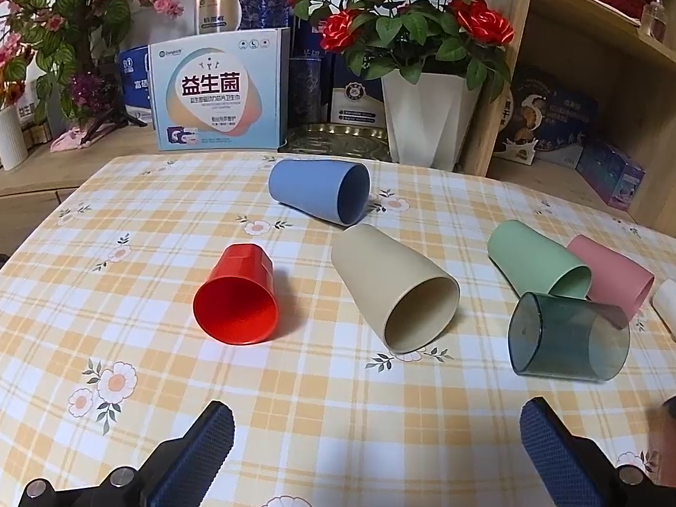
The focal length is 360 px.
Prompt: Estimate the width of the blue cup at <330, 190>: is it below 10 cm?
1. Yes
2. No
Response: 1

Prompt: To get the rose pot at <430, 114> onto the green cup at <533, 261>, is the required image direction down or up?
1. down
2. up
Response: 1

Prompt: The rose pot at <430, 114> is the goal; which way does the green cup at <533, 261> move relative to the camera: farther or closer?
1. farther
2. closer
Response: 1

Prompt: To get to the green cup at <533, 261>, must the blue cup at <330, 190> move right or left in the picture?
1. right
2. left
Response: 1

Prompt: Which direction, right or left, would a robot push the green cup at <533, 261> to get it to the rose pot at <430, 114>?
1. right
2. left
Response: 2

